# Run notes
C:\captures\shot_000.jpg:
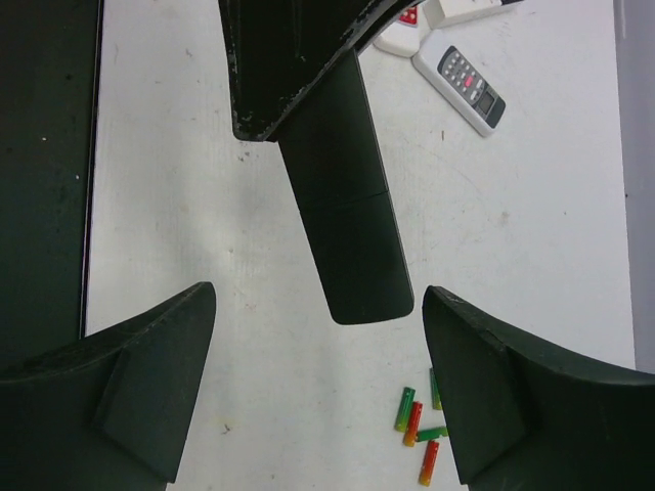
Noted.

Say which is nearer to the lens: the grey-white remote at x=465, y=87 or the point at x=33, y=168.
point at x=33, y=168

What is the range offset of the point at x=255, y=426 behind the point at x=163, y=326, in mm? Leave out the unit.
242

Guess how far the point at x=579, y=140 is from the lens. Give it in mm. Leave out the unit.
568

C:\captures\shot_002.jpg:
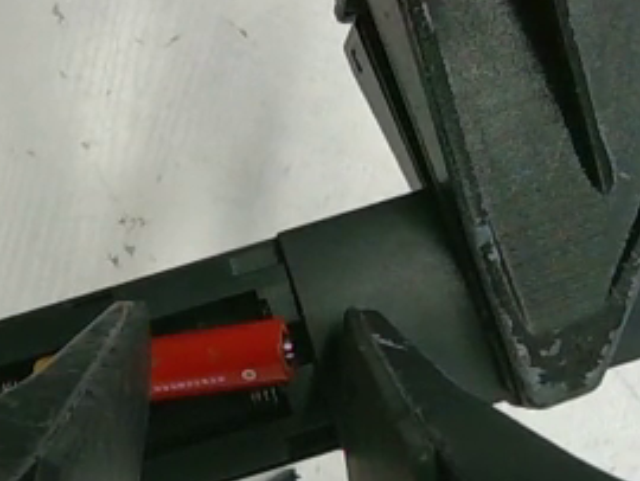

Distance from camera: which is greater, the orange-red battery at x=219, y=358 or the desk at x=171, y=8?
desk

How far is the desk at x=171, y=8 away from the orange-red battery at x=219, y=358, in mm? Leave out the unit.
267

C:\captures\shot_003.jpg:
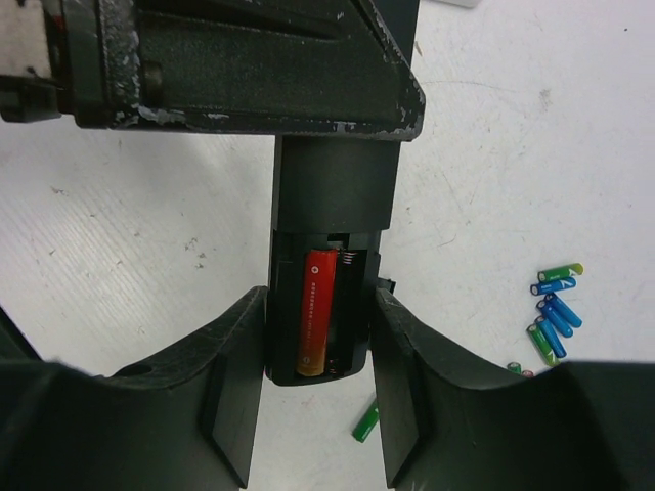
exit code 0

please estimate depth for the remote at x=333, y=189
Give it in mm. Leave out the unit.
114

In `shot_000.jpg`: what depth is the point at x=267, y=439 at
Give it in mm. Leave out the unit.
347

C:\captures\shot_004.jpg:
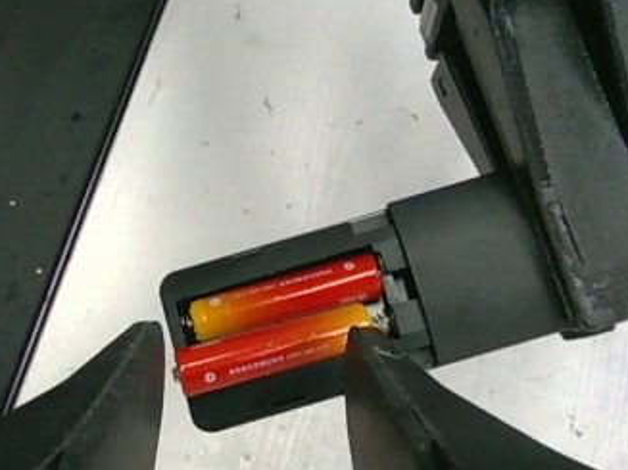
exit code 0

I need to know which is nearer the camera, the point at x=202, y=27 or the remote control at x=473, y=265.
remote control at x=473, y=265

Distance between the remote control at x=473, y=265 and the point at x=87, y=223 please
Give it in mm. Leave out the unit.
235

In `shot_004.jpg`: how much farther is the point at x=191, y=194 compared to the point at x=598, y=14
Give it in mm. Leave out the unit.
209

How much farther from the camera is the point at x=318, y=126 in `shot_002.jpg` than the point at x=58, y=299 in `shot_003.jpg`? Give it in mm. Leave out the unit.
151

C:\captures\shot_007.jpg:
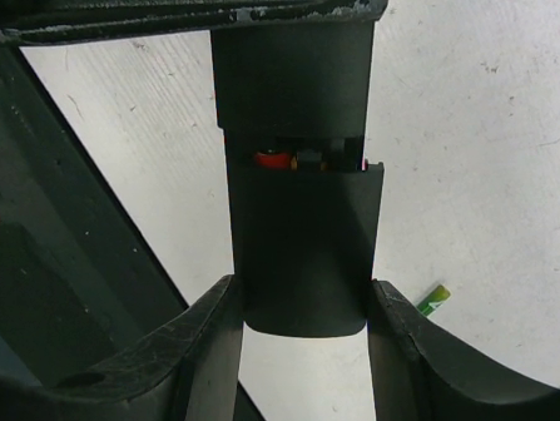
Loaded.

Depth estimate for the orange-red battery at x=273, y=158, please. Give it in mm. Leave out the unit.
126

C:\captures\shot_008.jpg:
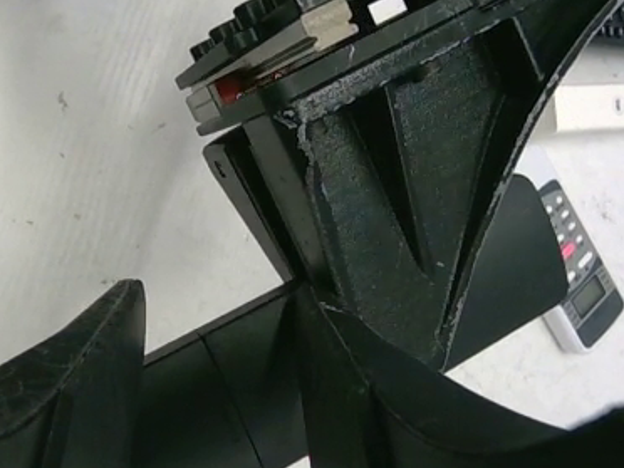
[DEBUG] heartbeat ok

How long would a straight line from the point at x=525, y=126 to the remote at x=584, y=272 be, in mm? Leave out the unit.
308

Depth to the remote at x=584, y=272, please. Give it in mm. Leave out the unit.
432

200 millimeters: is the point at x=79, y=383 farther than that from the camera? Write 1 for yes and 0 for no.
0

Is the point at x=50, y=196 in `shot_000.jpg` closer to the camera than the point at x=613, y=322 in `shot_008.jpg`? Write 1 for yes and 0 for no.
1

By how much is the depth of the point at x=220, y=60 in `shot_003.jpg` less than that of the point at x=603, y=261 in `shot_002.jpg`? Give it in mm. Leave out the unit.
66

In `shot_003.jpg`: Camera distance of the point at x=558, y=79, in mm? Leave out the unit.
358

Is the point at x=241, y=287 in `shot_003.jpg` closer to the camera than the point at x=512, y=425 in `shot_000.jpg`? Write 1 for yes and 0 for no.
0

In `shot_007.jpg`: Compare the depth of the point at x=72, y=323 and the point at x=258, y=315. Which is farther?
point at x=72, y=323

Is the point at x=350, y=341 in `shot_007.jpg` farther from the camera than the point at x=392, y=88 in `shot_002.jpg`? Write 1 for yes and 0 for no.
1

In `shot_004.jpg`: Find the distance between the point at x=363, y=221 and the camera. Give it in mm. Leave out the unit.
173

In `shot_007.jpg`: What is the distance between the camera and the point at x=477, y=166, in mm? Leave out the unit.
342

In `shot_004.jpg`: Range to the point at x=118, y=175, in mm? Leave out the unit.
361

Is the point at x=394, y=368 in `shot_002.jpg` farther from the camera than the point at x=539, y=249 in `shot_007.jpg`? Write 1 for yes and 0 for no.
0

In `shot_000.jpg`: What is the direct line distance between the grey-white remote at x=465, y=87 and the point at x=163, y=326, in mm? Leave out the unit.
457

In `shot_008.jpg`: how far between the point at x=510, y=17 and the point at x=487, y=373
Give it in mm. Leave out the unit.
309

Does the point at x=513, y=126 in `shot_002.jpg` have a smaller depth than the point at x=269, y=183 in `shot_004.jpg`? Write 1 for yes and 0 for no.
1

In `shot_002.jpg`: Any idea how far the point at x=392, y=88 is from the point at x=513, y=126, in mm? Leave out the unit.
29

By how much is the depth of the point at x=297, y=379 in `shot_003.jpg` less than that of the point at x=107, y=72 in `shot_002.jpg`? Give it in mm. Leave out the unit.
235

